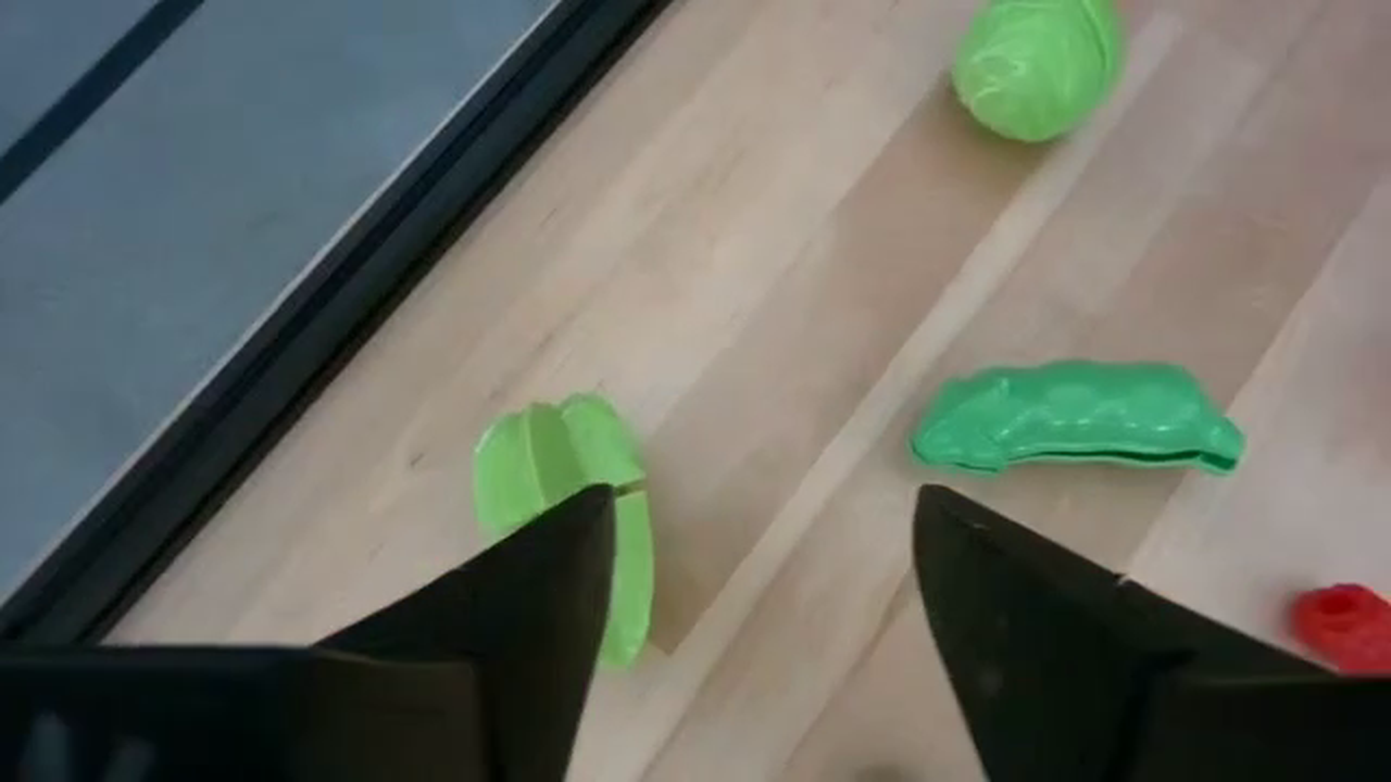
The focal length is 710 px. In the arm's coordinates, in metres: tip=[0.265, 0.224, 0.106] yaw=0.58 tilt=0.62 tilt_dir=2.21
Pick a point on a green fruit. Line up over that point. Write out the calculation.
Green fruit: at (1039, 53)
Spot straight below the gripper: (754, 556)
Error right in the picture ≈ 0.091 m
Error up in the picture ≈ 0.148 m
Picture right, in the arm's axes = (cos(yaw), sin(yaw)) = (cos(0.58), sin(0.58)) = (0.836, 0.548)
Picture up, in the arm's axes = (-sin(yaw), cos(yaw)) = (-0.548, 0.836)
Move = error right × picture right + error up × picture up = 0.091 × (0.836, 0.548) + 0.148 × (-0.548, 0.836) = (-0.005, 0.174) m
Goal = tip + move = (0.265, 0.224) + (-0.005, 0.174) = (0.260, 0.398) m
Length of the move = √((-0.005)² + 0.174²) = 0.174 m
Lined up before the move (within 0.02 m)? 0.174 ≥ 0.02, so no
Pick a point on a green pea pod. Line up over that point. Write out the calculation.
Green pea pod: at (1066, 411)
Spot straight below the gripper: (754, 556)
Error right in the picture ≈ 0.089 m
Error up in the picture ≈ 0.037 m
Picture right, in the arm's axes = (cos(yaw), sin(yaw)) = (cos(0.58), sin(0.58)) = (0.836, 0.548)
Picture up, in the arm's axes = (-sin(yaw), cos(yaw)) = (-0.548, 0.836)
Move = error right × picture right + error up × picture up = 0.089 × (0.836, 0.548) + 0.037 × (-0.548, 0.836) = (0.054, 0.080) m
Goal = tip + move = (0.265, 0.224) + (0.054, 0.080) = (0.319, 0.304) m
Length of the move = √(0.054² + 0.080²) = 0.097 m
Lined up before the move (within 0.02 m)? 0.097 ≥ 0.02, so no
